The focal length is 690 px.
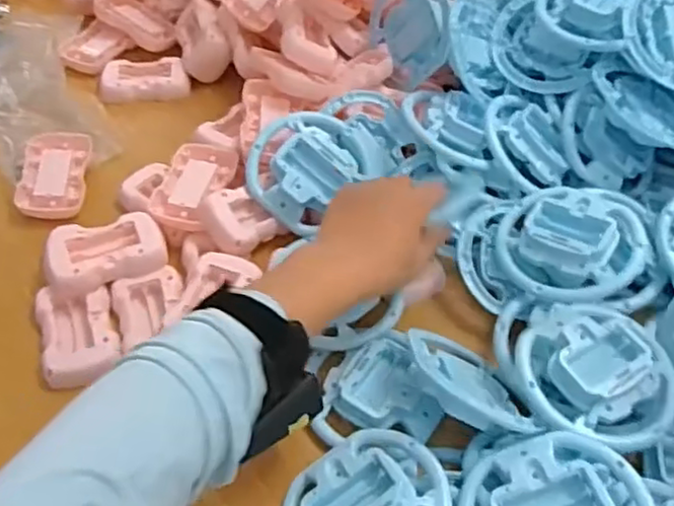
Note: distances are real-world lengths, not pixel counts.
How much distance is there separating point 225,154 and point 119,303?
16.0cm

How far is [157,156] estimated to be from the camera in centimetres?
63.4

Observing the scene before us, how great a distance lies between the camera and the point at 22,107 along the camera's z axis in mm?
649

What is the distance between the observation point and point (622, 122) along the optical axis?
54.0 centimetres

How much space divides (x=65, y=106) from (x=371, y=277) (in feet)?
1.286

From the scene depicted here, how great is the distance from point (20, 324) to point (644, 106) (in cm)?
52.0

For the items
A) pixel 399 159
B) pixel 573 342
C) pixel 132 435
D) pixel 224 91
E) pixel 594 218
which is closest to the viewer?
pixel 132 435

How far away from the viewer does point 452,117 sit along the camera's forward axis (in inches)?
22.12

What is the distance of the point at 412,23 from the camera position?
0.625 metres

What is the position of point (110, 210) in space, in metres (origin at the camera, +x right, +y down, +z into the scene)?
(-0.195, -0.037, 0.589)

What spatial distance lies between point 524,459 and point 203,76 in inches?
19.05

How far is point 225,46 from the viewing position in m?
0.672

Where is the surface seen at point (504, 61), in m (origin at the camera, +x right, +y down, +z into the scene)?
(0.148, -0.169, 0.606)

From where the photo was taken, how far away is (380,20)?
0.642 m

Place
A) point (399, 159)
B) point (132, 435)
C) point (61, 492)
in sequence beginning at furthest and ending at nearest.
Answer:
point (399, 159)
point (132, 435)
point (61, 492)

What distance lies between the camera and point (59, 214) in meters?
0.570

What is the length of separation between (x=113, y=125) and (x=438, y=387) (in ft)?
1.326

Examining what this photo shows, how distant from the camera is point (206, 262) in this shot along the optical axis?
51.4cm

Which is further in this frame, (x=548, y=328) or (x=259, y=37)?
(x=259, y=37)

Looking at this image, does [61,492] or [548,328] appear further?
[548,328]

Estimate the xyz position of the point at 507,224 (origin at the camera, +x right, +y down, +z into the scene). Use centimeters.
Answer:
(13.3, -2.2, 53.7)

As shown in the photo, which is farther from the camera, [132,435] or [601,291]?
[601,291]

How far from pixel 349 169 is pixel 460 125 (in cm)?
9.8
